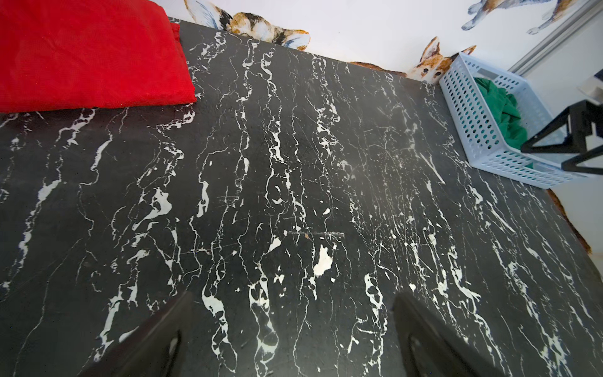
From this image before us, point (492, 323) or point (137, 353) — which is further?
point (492, 323)

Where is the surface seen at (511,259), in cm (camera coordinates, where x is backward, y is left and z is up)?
(-39.9, -41.1, -13.4)

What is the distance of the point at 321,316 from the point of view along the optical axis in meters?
0.269

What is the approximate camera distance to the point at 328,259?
306 millimetres

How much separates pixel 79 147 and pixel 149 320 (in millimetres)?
335

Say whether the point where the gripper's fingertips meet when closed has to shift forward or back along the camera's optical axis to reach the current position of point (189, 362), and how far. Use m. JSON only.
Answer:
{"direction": "forward", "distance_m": 0.122}

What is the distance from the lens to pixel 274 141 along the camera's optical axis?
378mm

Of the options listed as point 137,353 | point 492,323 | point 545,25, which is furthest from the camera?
point 545,25

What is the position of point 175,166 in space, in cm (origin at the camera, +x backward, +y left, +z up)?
(-30.9, 17.5, 2.4)

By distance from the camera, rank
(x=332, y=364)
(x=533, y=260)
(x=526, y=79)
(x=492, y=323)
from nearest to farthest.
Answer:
(x=332, y=364), (x=492, y=323), (x=533, y=260), (x=526, y=79)

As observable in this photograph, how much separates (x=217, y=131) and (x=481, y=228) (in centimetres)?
53.0

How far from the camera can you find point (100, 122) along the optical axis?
0.310 metres

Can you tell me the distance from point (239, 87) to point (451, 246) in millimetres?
483

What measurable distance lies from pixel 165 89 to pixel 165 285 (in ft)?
0.882

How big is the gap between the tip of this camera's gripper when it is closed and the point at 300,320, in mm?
198

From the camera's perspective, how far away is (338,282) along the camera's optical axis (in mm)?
294

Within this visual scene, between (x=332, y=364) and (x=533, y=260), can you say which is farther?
(x=533, y=260)

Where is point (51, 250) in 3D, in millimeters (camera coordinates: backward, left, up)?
(-229, 265, -68)

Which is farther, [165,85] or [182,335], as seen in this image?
[165,85]

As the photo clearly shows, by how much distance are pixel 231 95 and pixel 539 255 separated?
0.680 metres

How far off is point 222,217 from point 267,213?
0.062 meters

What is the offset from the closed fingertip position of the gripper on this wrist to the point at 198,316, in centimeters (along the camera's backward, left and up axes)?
(-14.2, 10.9, -8.9)

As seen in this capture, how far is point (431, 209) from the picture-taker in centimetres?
40.4

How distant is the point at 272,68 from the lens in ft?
1.541

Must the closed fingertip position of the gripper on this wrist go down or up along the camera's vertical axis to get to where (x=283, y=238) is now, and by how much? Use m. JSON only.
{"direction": "down", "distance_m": 0.023}

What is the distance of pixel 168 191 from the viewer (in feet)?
0.953

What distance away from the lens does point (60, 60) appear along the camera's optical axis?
0.281 meters
